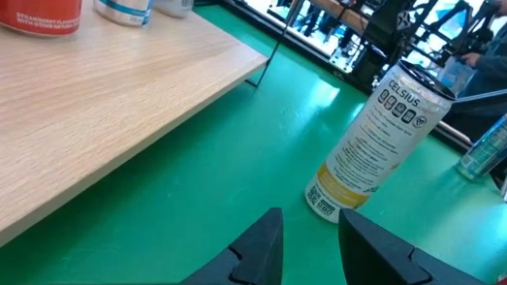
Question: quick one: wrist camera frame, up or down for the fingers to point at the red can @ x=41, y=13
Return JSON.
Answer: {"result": "up"}

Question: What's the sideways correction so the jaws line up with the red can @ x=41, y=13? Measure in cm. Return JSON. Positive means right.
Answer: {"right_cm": -18.6}

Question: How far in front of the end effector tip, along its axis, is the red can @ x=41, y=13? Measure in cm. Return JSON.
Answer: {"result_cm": 15.3}

